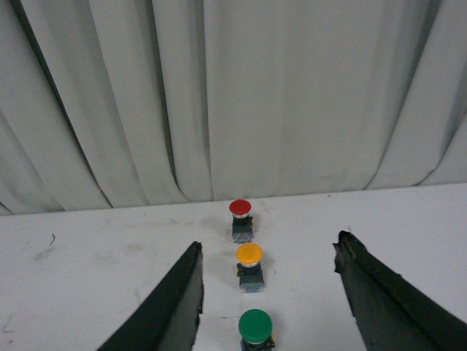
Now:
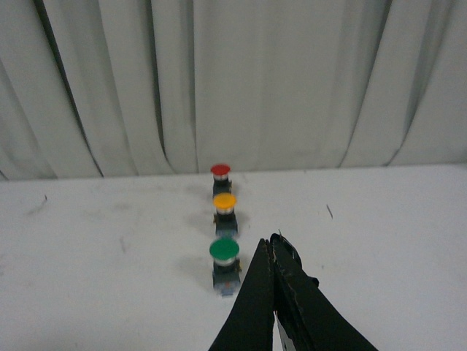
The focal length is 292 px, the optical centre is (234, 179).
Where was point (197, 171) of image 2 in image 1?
[212, 199]
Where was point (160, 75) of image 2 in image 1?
[169, 106]
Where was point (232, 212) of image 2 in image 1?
[257, 264]
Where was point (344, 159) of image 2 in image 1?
[372, 181]
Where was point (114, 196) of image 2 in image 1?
[126, 233]
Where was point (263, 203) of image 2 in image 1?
[287, 240]
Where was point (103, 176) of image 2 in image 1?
[112, 207]
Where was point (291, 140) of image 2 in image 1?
[315, 165]
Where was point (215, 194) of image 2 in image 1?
[236, 236]
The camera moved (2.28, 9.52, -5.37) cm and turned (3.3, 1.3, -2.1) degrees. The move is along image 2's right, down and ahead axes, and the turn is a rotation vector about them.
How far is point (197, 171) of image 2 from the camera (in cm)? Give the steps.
In image 1: (212, 199)
Lens distortion: small
Corrected for the turn = (212, 199) rotated by (-3.3, -1.3, 2.1) degrees = (204, 215)
Disparity in y = 215 - 171 = 44 px
Pixels from centre = 215 - 179 = 36 px
Depth = (focal length * move down - pixels from centre * move ahead) / disparity = (292 * 9.52 - 36 * (-5.37)) / 44 = (2779.84 - (-193.32)) / 44 = 2973.16 / 44 = 67.6 cm
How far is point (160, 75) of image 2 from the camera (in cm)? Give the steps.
In image 1: (169, 106)
Lens distortion: small
Corrected for the turn = (169, 106) rotated by (-3.3, -1.3, 2.1) degrees = (165, 121)
Disparity in y = 121 - 75 = 46 px
Pixels from centre = 121 - 179 = -58 px
Depth = (focal length * move down - pixels from centre * move ahead) / disparity = (292 * 9.52 - (-58) * (-5.37)) / 46 = (2779.84 - 311.46) / 46 = 2468.38 / 46 = 53.7 cm
